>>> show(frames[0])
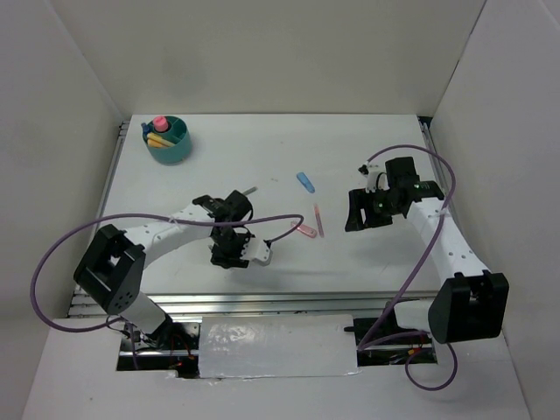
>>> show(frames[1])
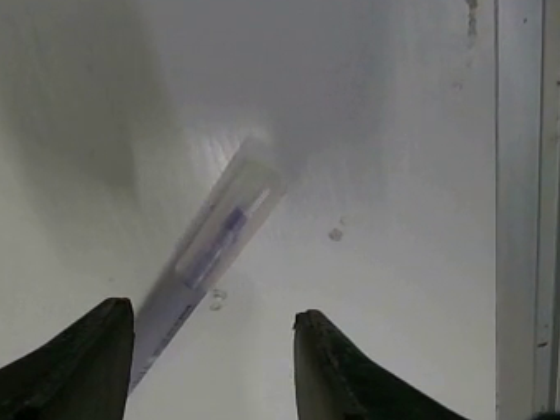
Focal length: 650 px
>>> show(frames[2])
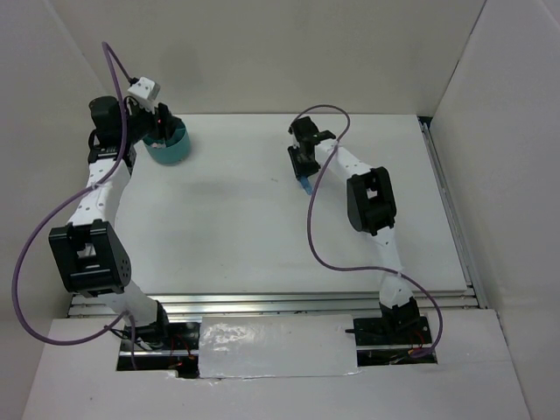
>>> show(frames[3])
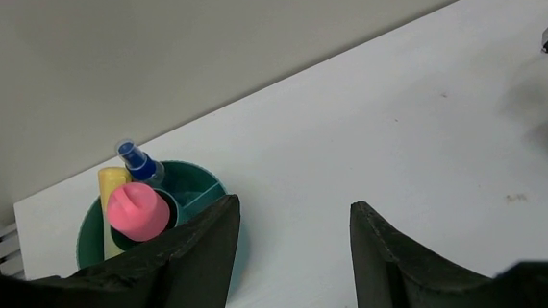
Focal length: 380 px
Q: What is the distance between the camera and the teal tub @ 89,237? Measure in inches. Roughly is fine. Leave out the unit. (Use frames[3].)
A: 14
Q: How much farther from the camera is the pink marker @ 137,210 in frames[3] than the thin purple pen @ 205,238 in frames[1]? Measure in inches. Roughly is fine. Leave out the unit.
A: 5
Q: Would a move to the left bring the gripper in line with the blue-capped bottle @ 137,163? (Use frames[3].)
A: yes
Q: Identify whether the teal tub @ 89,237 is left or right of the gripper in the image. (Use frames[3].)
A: left
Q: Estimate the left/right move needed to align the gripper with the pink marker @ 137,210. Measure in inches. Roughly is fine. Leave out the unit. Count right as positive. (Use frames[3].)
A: -5
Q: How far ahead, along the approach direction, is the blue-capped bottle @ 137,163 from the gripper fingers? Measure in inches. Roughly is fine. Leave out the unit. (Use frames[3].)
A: 5
